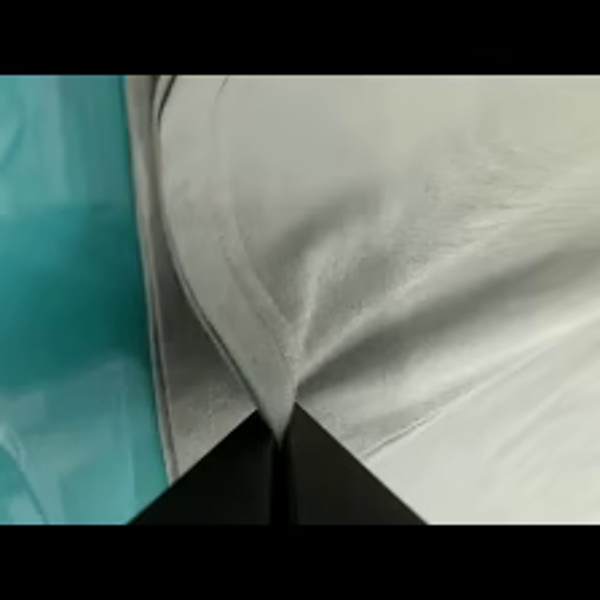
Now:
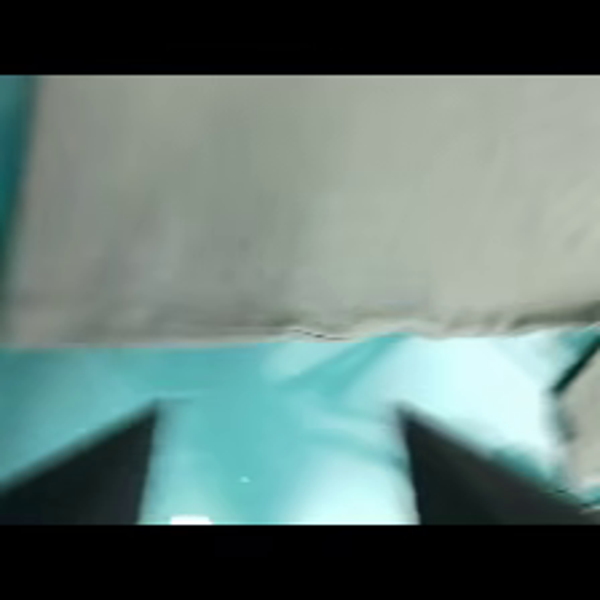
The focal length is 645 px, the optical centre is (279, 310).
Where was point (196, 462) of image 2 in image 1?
out of view
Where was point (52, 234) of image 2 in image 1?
out of view
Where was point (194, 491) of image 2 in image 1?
out of view
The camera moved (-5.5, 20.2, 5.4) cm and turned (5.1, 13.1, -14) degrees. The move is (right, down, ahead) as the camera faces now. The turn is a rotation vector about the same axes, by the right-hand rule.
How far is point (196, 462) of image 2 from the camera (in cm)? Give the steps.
Same point in image 1: out of view, so can't triangulate
Depth ≈ 27.1 cm
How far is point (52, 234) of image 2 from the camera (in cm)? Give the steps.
Same point in image 1: out of view, so can't triangulate
Depth ≈ 19.3 cm
